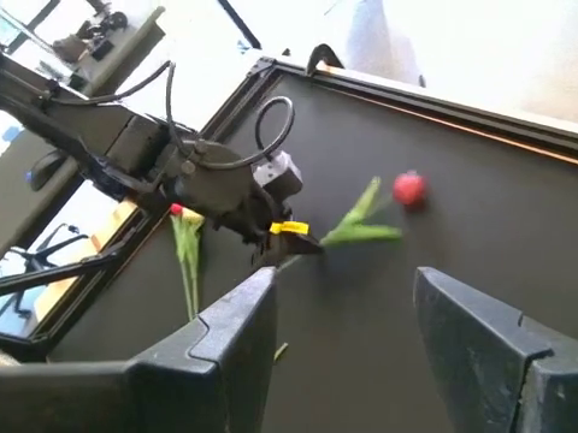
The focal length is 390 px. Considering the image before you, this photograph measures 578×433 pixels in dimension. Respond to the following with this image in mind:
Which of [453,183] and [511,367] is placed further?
[453,183]

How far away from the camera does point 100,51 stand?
1.06m

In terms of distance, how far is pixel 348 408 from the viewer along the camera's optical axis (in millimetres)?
412

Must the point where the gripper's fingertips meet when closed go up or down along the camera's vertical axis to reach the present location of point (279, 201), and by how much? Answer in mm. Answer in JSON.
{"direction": "up", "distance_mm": 37}

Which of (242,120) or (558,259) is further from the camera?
(242,120)

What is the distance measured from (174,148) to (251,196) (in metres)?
0.09

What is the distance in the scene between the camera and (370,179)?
547 mm

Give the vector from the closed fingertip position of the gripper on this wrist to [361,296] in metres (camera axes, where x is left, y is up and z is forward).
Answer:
(-0.070, -0.078, 0.359)

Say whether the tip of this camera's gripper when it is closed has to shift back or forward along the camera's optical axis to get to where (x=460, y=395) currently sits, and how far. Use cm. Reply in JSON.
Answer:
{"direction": "back", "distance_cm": 3.0}

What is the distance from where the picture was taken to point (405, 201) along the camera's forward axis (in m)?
0.49

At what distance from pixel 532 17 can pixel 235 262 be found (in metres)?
1.78

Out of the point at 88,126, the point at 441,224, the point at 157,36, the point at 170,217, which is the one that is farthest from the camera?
the point at 157,36

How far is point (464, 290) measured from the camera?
3.39 inches

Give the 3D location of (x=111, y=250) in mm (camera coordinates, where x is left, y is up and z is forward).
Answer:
(346, -67, 792)

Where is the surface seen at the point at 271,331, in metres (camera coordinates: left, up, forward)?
(0.004, -0.027, 0.091)

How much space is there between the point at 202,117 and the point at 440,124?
0.53 meters

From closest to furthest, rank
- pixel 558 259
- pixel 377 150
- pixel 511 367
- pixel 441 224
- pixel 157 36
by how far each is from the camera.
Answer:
pixel 511 367, pixel 558 259, pixel 441 224, pixel 377 150, pixel 157 36

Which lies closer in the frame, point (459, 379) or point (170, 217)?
point (459, 379)

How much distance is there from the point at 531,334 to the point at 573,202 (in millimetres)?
404

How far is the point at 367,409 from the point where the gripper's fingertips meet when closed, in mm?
350

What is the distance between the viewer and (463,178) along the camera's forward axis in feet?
1.53

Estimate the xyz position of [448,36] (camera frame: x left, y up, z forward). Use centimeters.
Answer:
(-78.0, 88.1, 184.5)

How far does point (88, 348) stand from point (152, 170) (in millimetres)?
471

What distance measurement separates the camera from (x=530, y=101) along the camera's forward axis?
1.43m

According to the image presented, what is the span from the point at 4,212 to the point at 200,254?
0.79m

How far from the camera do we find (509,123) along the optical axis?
44.9 cm

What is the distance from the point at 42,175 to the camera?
3.532 ft
